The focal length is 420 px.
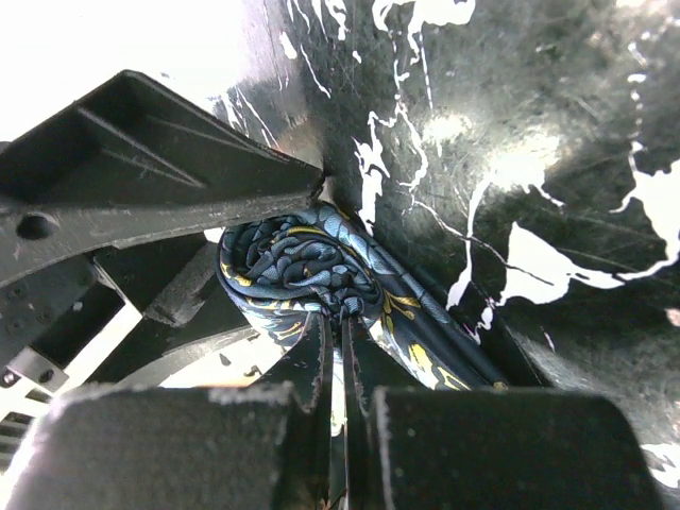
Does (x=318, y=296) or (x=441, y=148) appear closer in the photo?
(x=441, y=148)

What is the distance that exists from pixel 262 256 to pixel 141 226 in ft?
0.126

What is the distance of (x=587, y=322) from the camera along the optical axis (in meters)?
0.071

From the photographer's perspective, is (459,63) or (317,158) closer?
(459,63)

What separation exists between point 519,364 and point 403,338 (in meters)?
0.034

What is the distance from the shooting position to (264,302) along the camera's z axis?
133 millimetres

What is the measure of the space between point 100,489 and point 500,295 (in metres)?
0.079

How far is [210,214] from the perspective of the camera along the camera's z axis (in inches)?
4.83

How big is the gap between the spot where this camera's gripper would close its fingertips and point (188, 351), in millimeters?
70

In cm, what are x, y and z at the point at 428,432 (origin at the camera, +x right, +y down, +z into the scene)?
(0.7, 1.3, 3.2)

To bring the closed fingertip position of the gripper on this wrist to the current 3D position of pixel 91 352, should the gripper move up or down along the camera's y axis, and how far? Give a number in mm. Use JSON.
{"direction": "down", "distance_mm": 21}

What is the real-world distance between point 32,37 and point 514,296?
79.4 cm

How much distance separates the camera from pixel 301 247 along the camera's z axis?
13.7 centimetres

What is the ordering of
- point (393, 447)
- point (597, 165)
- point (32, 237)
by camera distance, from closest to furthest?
point (393, 447), point (597, 165), point (32, 237)

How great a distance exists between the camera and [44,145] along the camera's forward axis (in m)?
0.123

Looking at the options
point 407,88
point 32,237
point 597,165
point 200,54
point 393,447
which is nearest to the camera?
point 393,447

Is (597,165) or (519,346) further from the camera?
(519,346)

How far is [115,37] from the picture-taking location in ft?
1.272

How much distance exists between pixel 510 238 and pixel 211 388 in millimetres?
60

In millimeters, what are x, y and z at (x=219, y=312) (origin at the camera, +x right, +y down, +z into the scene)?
(-53, 23, 177)

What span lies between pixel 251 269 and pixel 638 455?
122mm

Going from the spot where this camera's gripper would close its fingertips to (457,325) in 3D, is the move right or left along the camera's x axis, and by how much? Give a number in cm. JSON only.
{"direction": "right", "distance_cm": 3.2}

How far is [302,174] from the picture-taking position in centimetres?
12.8

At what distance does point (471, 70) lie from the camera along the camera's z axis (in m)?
0.061

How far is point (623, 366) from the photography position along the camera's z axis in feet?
0.229

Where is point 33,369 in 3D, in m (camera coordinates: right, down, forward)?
(-0.119, 0.042, 0.157)

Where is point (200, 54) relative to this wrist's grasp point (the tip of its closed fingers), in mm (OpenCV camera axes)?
(-60, -107, 28)
